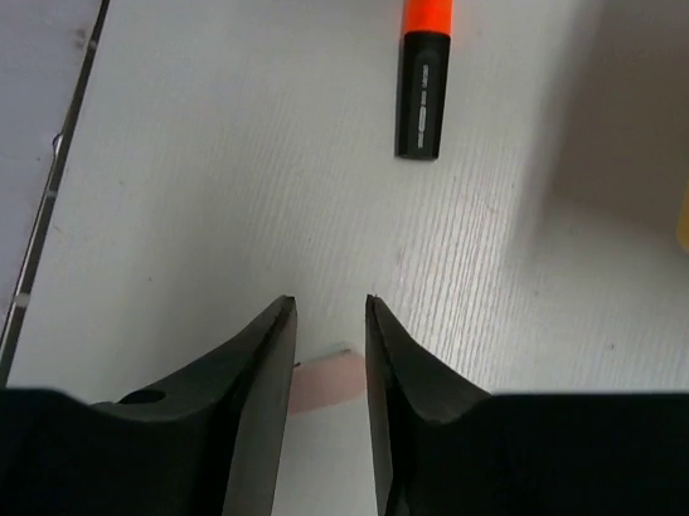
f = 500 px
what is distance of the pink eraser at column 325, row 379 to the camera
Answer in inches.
The pink eraser at column 325, row 379 sits about 9.8 inches away.
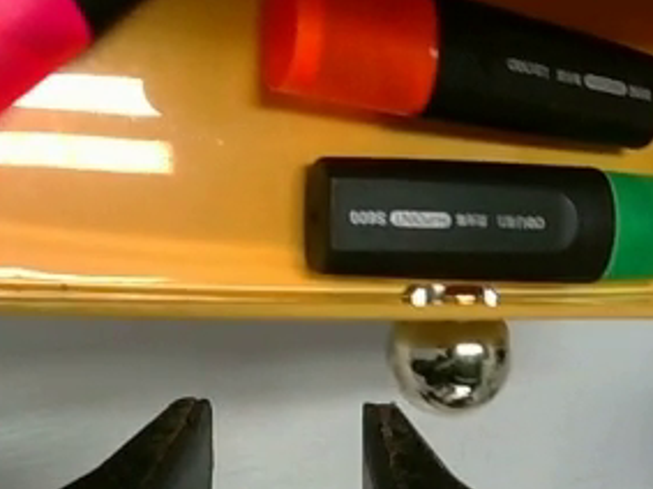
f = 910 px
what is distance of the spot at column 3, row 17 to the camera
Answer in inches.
The spot at column 3, row 17 sits about 6.0 inches away.
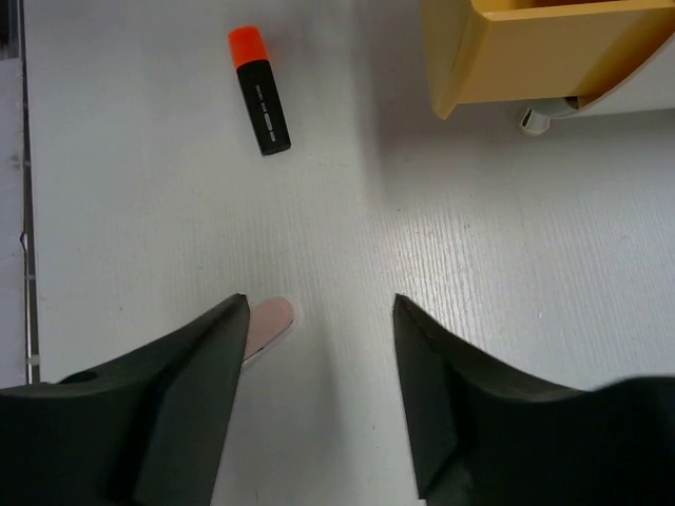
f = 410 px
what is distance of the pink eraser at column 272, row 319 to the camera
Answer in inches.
The pink eraser at column 272, row 319 sits about 10.7 inches away.
